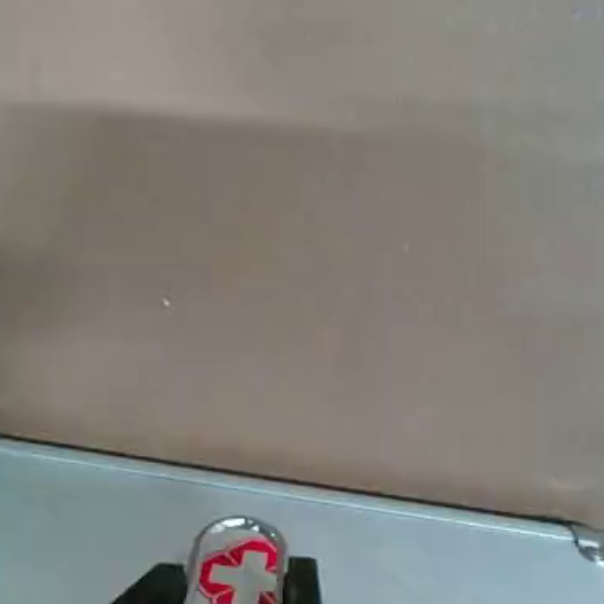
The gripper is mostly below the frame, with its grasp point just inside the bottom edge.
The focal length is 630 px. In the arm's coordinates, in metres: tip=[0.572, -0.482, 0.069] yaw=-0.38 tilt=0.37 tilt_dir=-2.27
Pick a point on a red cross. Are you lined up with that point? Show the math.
Red cross: at (235, 577)
Going straight down, the gripper lands at: (233, 590)
Offset right in the picture ≈ -0.002 m
Offset up in the picture ≈ -0.008 m (as if seen from straight overhead; perspective puts the point's pixel above the landing spot)
Picture right, in the arm's axes = (cos(yaw), sin(yaw)) = (cos(-0.38), sin(-0.38)) = (0.929, -0.371)
Picture up, in the arm's axes = (-sin(yaw), cos(yaw)) = (0.371, 0.929)
Move = offset right · picture right + offset up · picture up = -0.002 · (0.929, -0.371) + (-0.008) · (0.371, 0.929) = (-0.005, -0.007) m
New position = tip + move = (0.572, -0.482) + (-0.005, -0.007) = (0.567, -0.489) m
Distance to move = √((-0.005)² + (-0.007)²) = 0.009 m
Lined up (within 0.02 m)? 0.009 < 0.02, so yes
